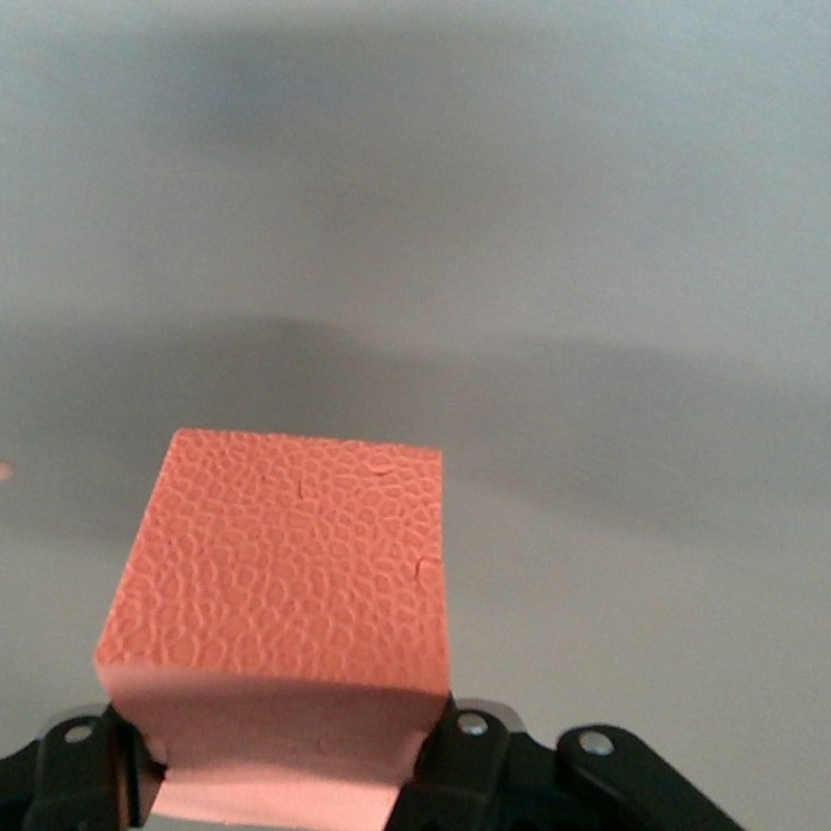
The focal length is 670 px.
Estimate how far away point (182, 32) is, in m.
0.22
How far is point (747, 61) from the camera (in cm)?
18.6
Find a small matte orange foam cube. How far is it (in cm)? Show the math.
Location: (274, 653)
Opposite edges: (109, 617), (447, 644)
Size in pixels = sqrt((447 - 109)**2 + (644 - 617)**2) = 339 px
Physical size ~ 5.7 cm
Distance = focal length * physical size / size in pixels = 670 * 5.7 / 339 = 11.3 cm
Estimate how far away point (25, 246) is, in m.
0.27
